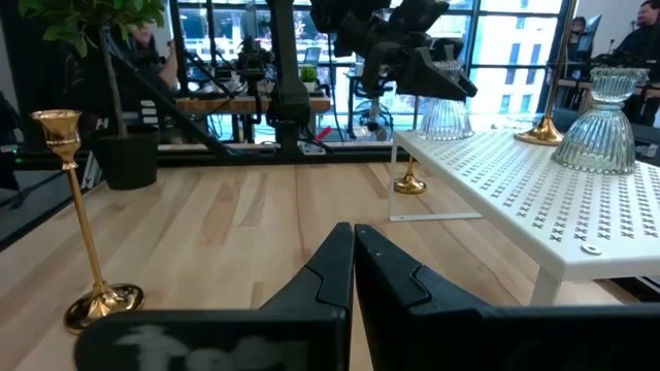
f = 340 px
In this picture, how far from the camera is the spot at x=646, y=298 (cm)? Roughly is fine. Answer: About 35 centimetres from the camera.
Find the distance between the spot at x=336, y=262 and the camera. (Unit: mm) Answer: About 76 millimetres.
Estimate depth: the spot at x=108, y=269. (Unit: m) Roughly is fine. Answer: 0.39 metres from the camera.
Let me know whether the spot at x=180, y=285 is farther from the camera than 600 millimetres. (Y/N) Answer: N
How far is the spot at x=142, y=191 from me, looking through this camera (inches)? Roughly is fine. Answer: Somewhere near 23 inches.
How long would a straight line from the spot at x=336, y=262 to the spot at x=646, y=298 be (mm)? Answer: About 452 millimetres.
